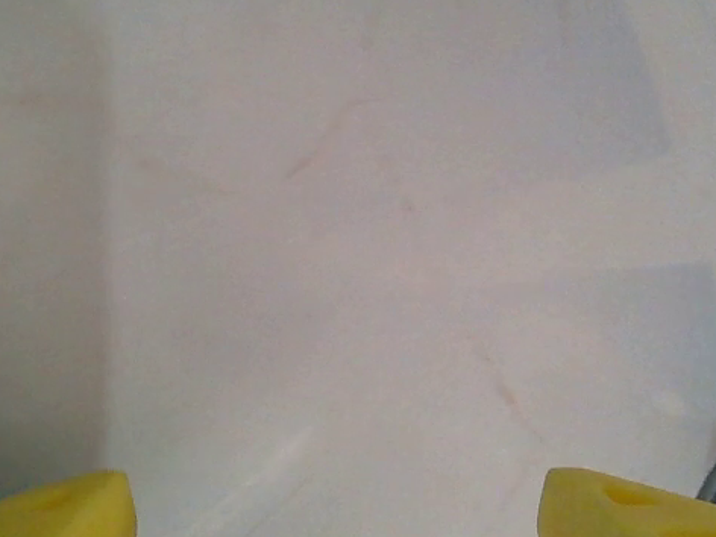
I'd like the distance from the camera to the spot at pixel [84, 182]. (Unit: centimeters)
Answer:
12.1cm.
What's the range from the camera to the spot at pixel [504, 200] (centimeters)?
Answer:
21.4cm.
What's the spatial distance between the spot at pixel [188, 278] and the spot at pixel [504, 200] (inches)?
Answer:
4.9in.
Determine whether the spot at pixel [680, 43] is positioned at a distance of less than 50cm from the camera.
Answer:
Yes.
